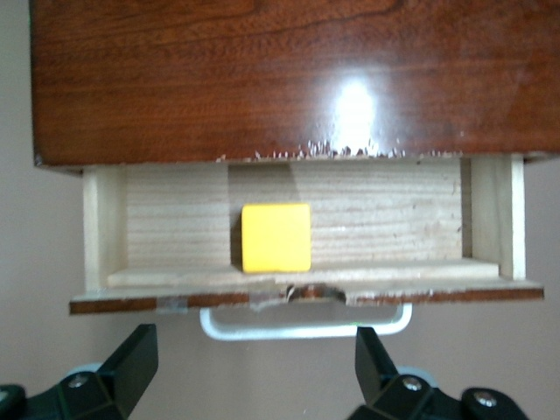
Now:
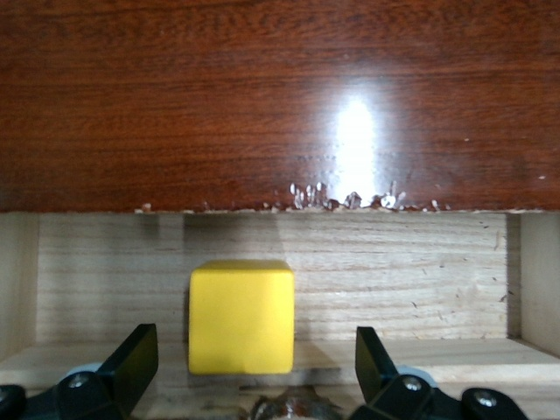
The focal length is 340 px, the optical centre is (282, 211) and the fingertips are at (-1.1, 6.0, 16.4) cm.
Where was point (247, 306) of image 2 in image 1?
[279, 228]
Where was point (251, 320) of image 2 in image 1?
[282, 237]
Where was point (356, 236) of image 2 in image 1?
[351, 187]
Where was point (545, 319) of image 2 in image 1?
[486, 240]
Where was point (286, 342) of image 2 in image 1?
[306, 251]
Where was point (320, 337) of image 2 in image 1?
[328, 259]
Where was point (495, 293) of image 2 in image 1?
[453, 226]
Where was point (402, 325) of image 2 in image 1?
[386, 250]
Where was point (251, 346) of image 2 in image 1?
[283, 254]
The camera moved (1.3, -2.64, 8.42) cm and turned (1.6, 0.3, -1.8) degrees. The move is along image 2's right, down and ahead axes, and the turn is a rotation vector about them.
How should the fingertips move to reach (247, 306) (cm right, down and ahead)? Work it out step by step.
In image 1: (279, 228)
Lens distortion: small
Corrected for the turn = (279, 228) rotated by (-1.6, -0.3, 1.8) degrees = (277, 237)
Parallax in y = 237 - 306 = -69 px
Pixels from centre = 237 - 211 = 26 px
Depth = (focal length × move down - pixels from centre × move ahead) / parallax = (340 × (-2.64) - 26 × 8.42) / (-69) = (-897.6 - 218.92) / (-69) = -1116.52 / (-69) = 16.2 cm
Right of the camera = (x - centre x) × depth / focal length = (247 - 282) × 16.2 / 340 = -1.7 cm
Down from the camera = (y - centre y) × depth / focal length = (306 - 211) × 16.2 / 340 = 4.5 cm
From the fingertips = (right, down, depth) - fingertips = (-1.7, 4.5, 16.2) - (-1.1, 6.0, 16.4) = (-0.6, -1.5, -0.2) cm
Is that point where the fingertips would close? maybe
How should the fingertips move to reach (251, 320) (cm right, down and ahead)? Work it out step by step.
In image 1: (282, 237)
Lens distortion: small
Corrected for the turn = (282, 237) rotated by (-1.6, -0.3, 1.8) degrees = (279, 247)
Parallax in y = 247 - 320 = -73 px
Pixels from centre = 247 - 211 = 36 px
Depth = (focal length × move down - pixels from centre × move ahead) / parallax = (340 × (-2.64) - 36 × 8.42) / (-73) = (-897.6 - 303.12) / (-73) = -1200.72 / (-73) = 16.4 cm
Right of the camera = (x - centre x) × depth / focal length = (251 - 282) × 16.4 / 340 = -1.5 cm
Down from the camera = (y - centre y) × depth / focal length = (320 - 211) × 16.4 / 340 = 5.3 cm
From the fingertips = (right, down, depth) - fingertips = (-1.5, 5.3, 16.4) - (-1.1, 6.0, 16.4) = (-0.4, -0.7, 0.0) cm
Is that point where the fingertips would close? yes
